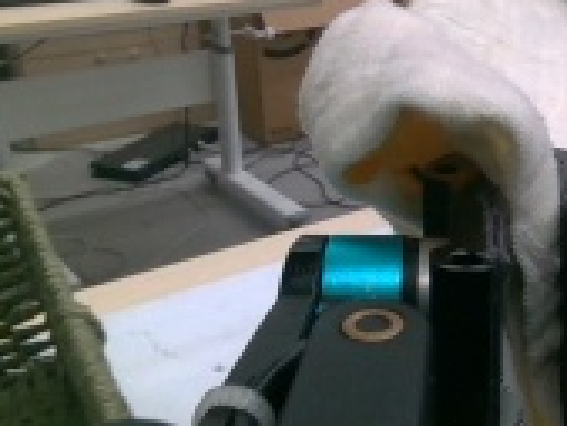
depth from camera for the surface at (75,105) 1.98 m
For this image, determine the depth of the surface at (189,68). 2.10 m
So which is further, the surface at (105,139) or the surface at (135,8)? The surface at (105,139)
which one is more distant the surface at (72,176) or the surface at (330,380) The surface at (72,176)
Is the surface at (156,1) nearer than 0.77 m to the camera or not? No
